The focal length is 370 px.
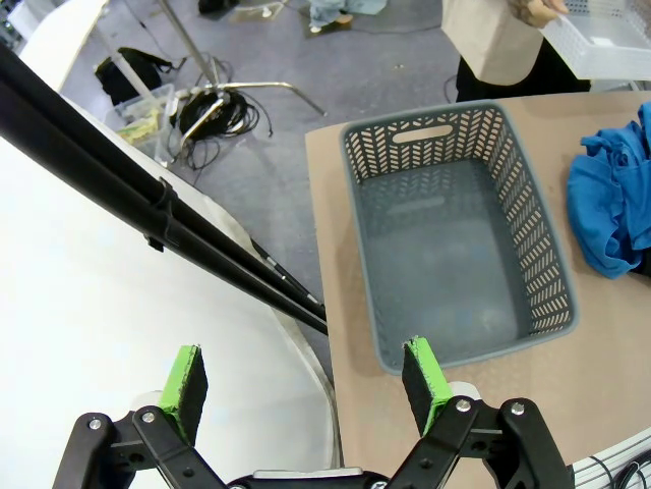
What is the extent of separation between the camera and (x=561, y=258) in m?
0.34

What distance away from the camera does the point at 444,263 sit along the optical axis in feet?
1.61

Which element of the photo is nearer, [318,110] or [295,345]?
[295,345]

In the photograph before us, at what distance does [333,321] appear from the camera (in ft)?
1.64

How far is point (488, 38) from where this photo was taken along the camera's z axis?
1.834 feet

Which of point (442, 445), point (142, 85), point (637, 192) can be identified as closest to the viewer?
point (442, 445)

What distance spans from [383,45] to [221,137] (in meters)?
1.02

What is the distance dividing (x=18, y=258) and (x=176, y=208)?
0.29m

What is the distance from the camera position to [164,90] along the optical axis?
1892 mm

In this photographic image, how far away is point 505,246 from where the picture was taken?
478mm

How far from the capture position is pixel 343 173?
0.57 m

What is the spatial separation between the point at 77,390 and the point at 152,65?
2191 mm

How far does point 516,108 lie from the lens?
55.3cm

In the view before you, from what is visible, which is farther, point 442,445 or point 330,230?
point 330,230

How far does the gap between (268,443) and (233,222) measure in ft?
3.50

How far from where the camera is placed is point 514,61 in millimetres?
592

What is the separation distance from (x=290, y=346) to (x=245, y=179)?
86.7 cm

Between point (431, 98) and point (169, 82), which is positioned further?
point (169, 82)

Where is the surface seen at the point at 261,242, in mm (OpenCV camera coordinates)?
(-271, -12, 1586)

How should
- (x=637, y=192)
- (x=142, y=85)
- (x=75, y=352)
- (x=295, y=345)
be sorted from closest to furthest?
1. (x=637, y=192)
2. (x=75, y=352)
3. (x=295, y=345)
4. (x=142, y=85)

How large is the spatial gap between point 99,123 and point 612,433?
4.816ft

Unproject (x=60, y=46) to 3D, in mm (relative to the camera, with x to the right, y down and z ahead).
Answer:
(-1032, -777, 1020)

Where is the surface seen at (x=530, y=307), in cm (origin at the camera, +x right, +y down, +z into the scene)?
(27.7, 8.3, 44.1)
